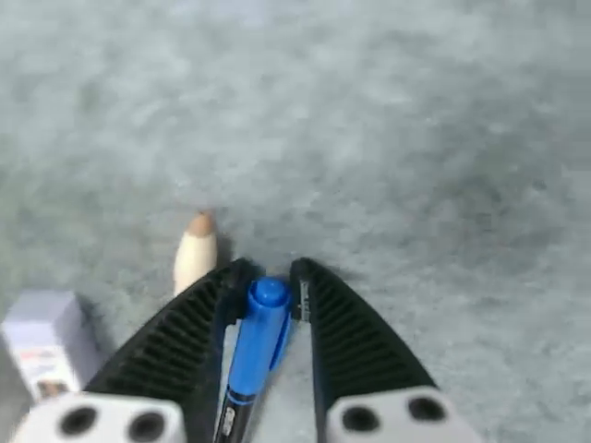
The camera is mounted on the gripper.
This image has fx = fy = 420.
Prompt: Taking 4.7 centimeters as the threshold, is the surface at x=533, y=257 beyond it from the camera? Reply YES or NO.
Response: YES

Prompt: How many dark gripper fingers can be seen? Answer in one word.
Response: Two

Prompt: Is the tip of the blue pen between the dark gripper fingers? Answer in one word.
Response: Yes

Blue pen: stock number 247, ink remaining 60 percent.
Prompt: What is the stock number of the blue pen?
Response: Stock number 247

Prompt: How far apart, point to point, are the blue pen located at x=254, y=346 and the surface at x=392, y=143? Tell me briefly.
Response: ~6.8 centimeters

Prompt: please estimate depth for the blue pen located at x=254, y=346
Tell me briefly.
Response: 12.0 centimeters.

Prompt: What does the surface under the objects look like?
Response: It is a grey surface with a mottled, uneven pattern.

